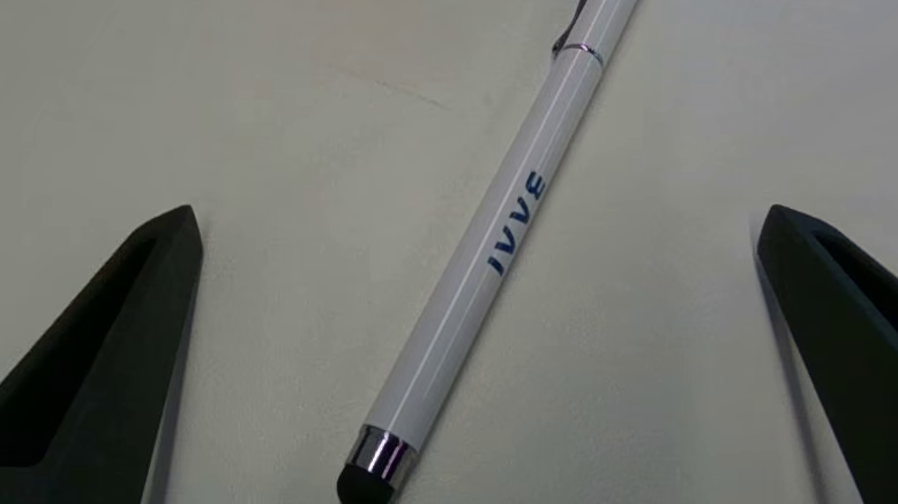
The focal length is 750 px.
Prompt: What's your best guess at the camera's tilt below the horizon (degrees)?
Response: 60

